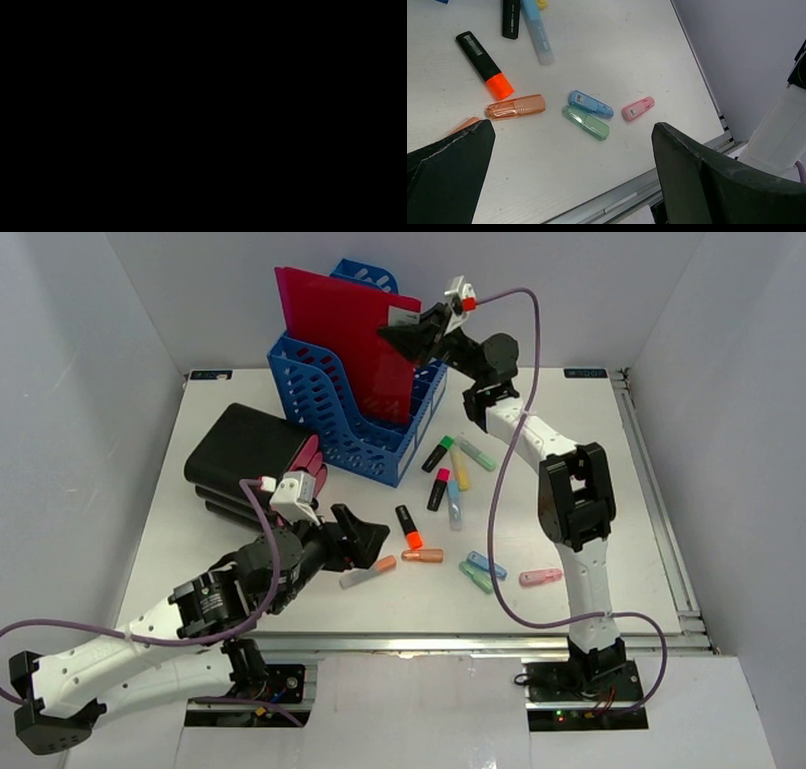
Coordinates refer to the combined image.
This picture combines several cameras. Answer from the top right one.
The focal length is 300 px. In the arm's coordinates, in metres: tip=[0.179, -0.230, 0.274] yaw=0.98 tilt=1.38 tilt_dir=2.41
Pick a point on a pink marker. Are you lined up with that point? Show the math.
Pink marker: pixel (638, 107)
Going straight down, the gripper lands at: (449, 186)
Error right in the picture ≈ 0.292 m
Error up in the picture ≈ 0.163 m
Picture right, in the arm's axes = (cos(yaw), sin(yaw)) = (cos(0.98), sin(0.98)) = (0.557, 0.830)
Picture up, in the arm's axes = (-sin(yaw), cos(yaw)) = (-0.830, 0.557)
Move = error right * picture right + error up * picture up = 0.292 * (0.557, 0.830) + 0.163 * (-0.830, 0.557) = (0.027, 0.333) m
Target = tip + move = (0.179, -0.230) + (0.027, 0.333) = (0.206, 0.103) m
Distance to move = sqrt(0.027^2 + 0.333^2) = 0.334 m
Lined up (within 0.02 m)? 0.334 >= 0.02, so no
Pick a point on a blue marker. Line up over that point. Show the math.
Blue marker: pixel (589, 104)
Going straight down, the gripper lands at: (449, 186)
Error right in the picture ≈ 0.184 m
Error up in the picture ≈ 0.143 m
Picture right, in the arm's axes = (cos(yaw), sin(yaw)) = (cos(0.98), sin(0.98)) = (0.557, 0.830)
Picture up, in the arm's axes = (-sin(yaw), cos(yaw)) = (-0.830, 0.557)
Move = error right * picture right + error up * picture up = 0.184 * (0.557, 0.830) + 0.143 * (-0.830, 0.557) = (-0.016, 0.232) m
Target = tip + move = (0.179, -0.230) + (-0.016, 0.232) = (0.163, 0.002) m
Distance to move = sqrt((-0.016)^2 + 0.232^2) = 0.233 m
Already lined up (within 0.02 m)? 0.233 >= 0.02, so no
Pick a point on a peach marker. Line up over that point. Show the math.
Peach marker: pixel (514, 107)
Going straight down, the gripper lands at: (449, 186)
Error right in the picture ≈ 0.061 m
Error up in the picture ≈ 0.108 m
Picture right, in the arm's axes = (cos(yaw), sin(yaw)) = (cos(0.98), sin(0.98)) = (0.557, 0.830)
Picture up, in the arm's axes = (-sin(yaw), cos(yaw)) = (-0.830, 0.557)
Move = error right * picture right + error up * picture up = 0.061 * (0.557, 0.830) + 0.108 * (-0.830, 0.557) = (-0.056, 0.111) m
Target = tip + move = (0.179, -0.230) + (-0.056, 0.111) = (0.123, -0.119) m
Distance to move = sqrt((-0.056)^2 + 0.111^2) = 0.124 m
Already lined up (within 0.02 m)? 0.124 >= 0.02, so no
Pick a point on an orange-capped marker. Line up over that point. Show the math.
Orange-capped marker: pixel (484, 66)
Going straight down, the gripper lands at: (449, 186)
Error right in the picture ≈ 0.010 m
Error up in the picture ≈ 0.155 m
Picture right, in the arm's axes = (cos(yaw), sin(yaw)) = (cos(0.98), sin(0.98)) = (0.557, 0.830)
Picture up, in the arm's axes = (-sin(yaw), cos(yaw)) = (-0.830, 0.557)
Move = error right * picture right + error up * picture up = 0.010 * (0.557, 0.830) + 0.155 * (-0.830, 0.557) = (-0.123, 0.095) m
Target = tip + move = (0.179, -0.230) + (-0.123, 0.095) = (0.056, -0.135) m
Distance to move = sqrt((-0.123)^2 + 0.095^2) = 0.155 m
Already lined up (within 0.02 m)? 0.155 >= 0.02, so no
